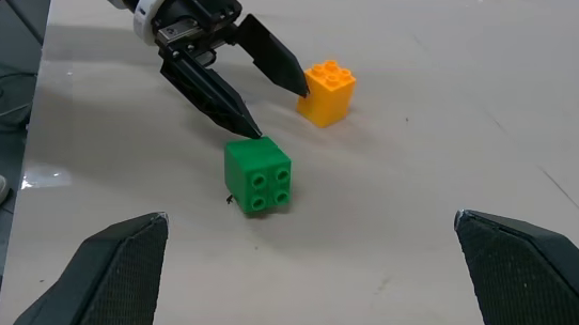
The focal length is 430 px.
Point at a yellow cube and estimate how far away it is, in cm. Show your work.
Location: (331, 82)
Edge pixels: (318, 125), (335, 61)
Span in the image = sqrt((335 - 318)^2 + (125 - 61)^2) = 66 px
Physical span ≈ 4.9 cm
Distance = focal length * physical span / span in the image = 430 * 4.9 / 66 = 31.9 cm
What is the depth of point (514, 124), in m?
0.37
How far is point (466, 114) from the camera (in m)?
0.37
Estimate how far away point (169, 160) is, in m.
0.28
